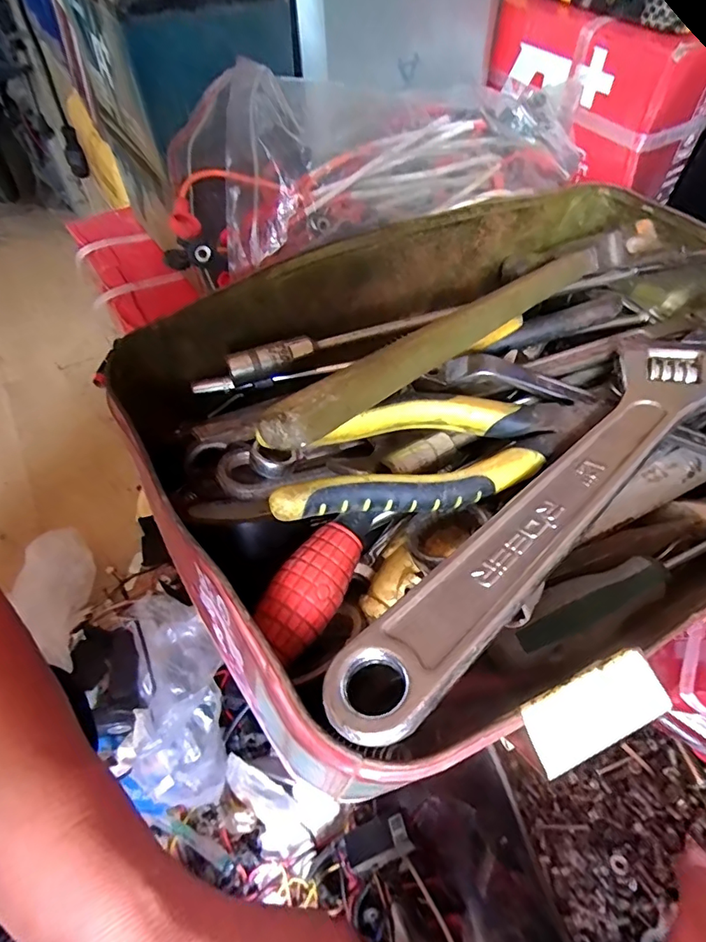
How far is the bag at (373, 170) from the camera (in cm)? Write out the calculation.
Edges: (170, 214), (578, 92)
True span ~ 29.0 cm
Span in the image = sqrt((578 - 170)**2 + (214 - 92)**2) = 426 px
Focal length ~ 500 px
Distance = focal length * true span / span in the image = 500 * 29.0 / 426 = 34.0 cm
